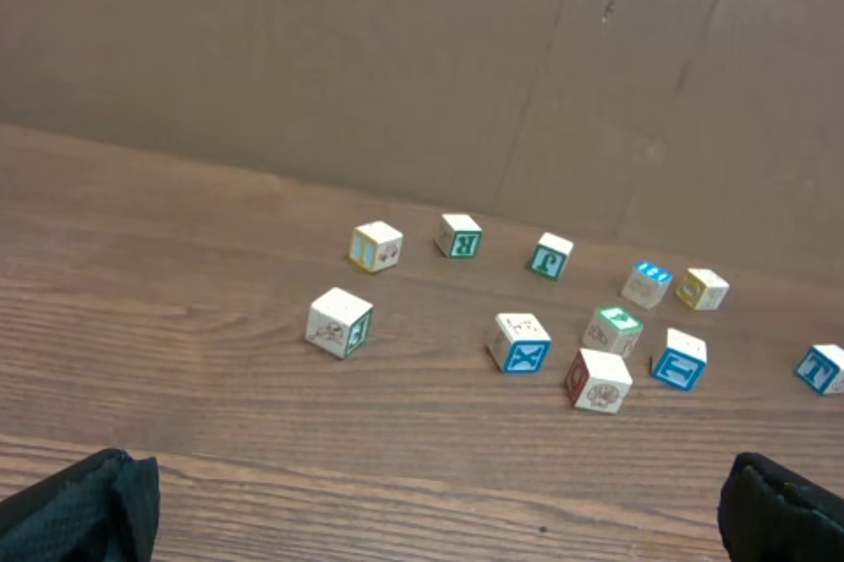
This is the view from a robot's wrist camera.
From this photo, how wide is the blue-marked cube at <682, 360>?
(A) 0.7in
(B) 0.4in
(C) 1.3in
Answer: C
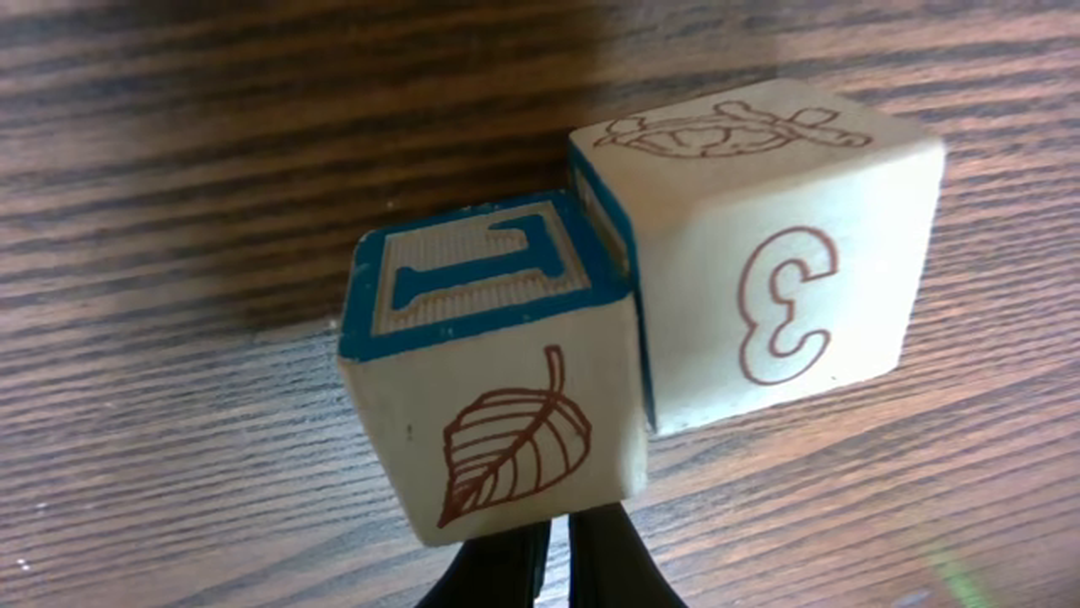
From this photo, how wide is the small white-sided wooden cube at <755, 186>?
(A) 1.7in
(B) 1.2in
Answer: B
